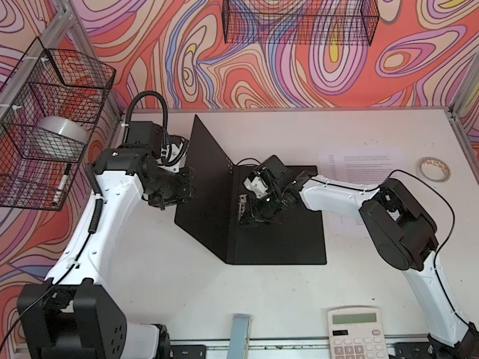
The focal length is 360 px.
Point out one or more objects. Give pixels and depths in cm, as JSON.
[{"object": "grey tape roll in basket", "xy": [55, 134], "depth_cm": 70.6}, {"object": "pink white calculator", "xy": [361, 357], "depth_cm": 73.8}]
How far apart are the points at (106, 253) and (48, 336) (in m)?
0.104
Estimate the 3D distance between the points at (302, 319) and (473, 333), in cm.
34.0
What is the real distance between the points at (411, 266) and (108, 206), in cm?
47.2
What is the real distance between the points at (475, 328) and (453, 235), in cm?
22.9
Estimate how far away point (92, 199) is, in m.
0.505
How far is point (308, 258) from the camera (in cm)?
91.4
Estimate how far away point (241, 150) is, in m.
1.131
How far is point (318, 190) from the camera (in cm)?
70.6
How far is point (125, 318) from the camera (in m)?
0.478
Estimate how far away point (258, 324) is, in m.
0.802
